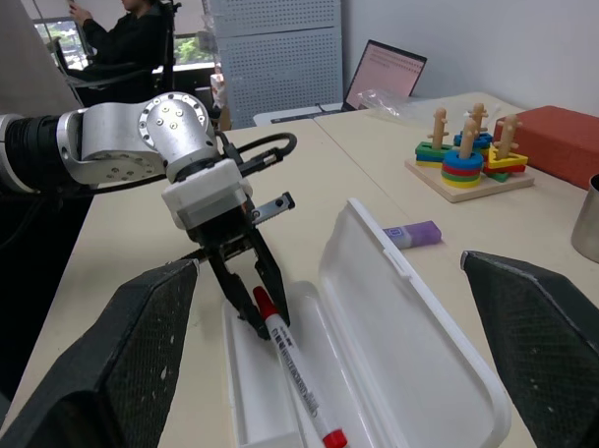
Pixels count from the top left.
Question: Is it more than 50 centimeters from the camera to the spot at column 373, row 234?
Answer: No

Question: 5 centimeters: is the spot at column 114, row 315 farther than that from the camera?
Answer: Yes

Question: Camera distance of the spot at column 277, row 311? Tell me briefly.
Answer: The camera is 29.6 centimeters from the spot at column 277, row 311.

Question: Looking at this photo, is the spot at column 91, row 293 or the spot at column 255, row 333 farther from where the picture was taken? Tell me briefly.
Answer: The more distant is the spot at column 91, row 293.

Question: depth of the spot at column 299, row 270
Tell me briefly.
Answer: 39.2 centimeters or so.

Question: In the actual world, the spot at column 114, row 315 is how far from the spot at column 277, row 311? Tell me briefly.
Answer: About 23.5 centimeters apart.

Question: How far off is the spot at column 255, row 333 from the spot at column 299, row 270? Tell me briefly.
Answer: Just about 9.2 centimeters.

